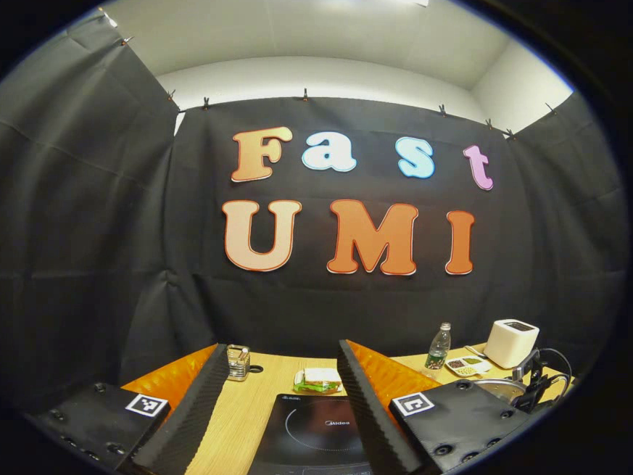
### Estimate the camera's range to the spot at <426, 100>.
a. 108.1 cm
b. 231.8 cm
a

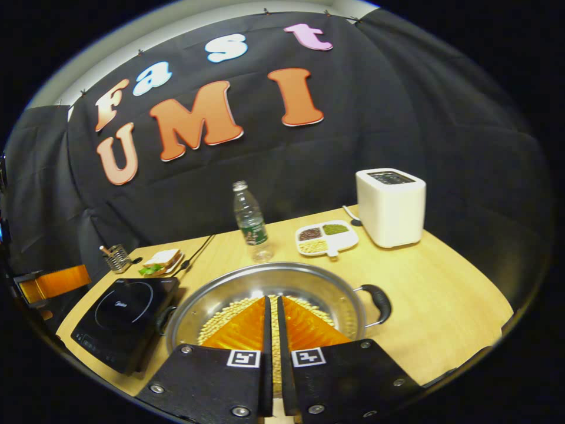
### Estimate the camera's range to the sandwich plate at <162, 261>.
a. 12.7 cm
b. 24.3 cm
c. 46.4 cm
c

